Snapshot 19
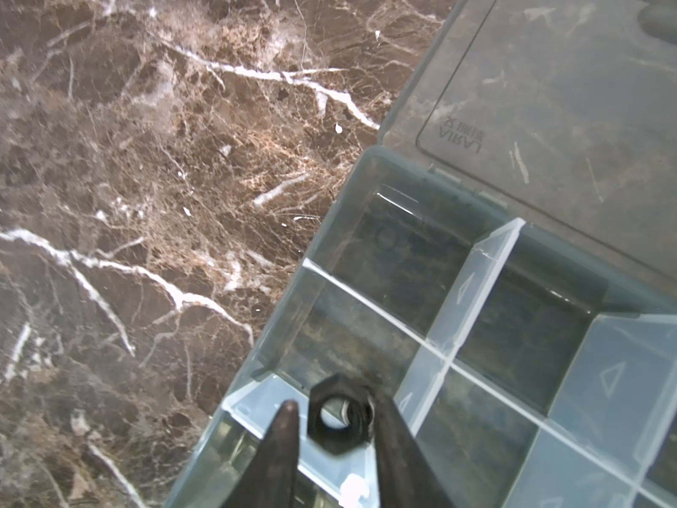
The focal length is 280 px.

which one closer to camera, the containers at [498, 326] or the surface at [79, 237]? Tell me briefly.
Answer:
Should be the containers at [498, 326].
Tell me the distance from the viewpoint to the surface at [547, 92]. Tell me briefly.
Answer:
18.3 cm or so.
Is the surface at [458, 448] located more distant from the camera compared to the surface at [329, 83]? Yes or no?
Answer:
No.
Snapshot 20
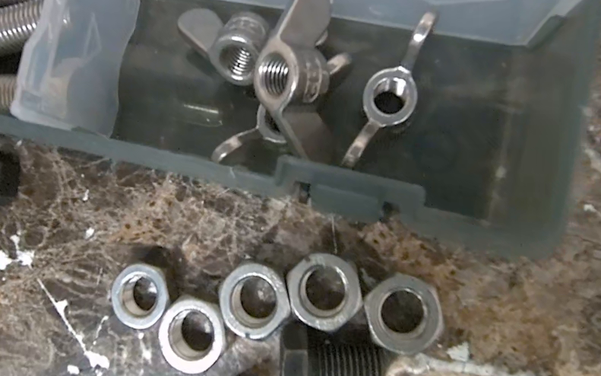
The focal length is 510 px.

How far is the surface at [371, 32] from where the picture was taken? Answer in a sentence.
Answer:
It's 18.5 cm away.
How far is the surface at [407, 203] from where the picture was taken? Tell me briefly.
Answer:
Depth: 13.6 cm.
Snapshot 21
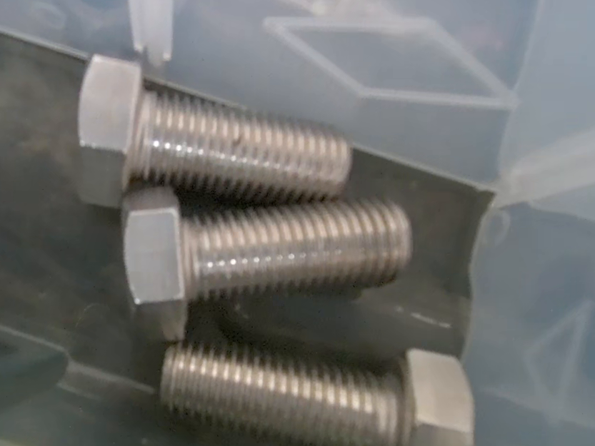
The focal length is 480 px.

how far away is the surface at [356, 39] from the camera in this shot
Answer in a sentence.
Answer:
The camera is 7.4 cm from the surface at [356, 39].
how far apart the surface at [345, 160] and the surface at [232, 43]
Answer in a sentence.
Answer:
My estimate is 2.9 cm.
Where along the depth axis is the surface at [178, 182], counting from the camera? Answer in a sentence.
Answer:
I'd estimate 8.7 cm.
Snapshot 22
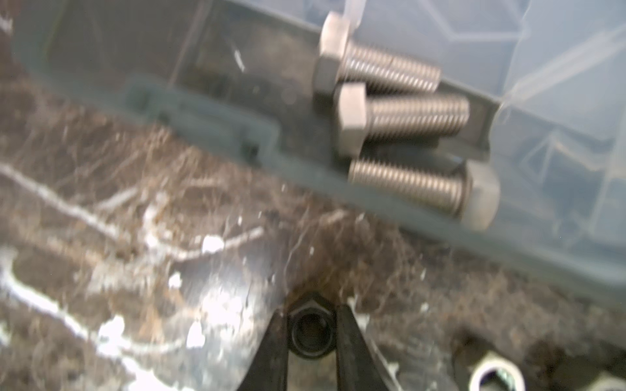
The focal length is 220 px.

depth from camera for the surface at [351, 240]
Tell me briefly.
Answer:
Roughly 10.0 cm.
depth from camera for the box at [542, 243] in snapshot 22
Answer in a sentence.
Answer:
The depth is 9.6 cm.
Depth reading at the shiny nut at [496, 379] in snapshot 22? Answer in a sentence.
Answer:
The shiny nut at [496, 379] in snapshot 22 sits about 9.1 cm away.
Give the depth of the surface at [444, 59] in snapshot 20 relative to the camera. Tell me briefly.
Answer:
Looks like 18.2 cm.
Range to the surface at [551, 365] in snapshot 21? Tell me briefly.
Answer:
About 8.3 cm.
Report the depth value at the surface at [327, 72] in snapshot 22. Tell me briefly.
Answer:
About 8.2 cm.
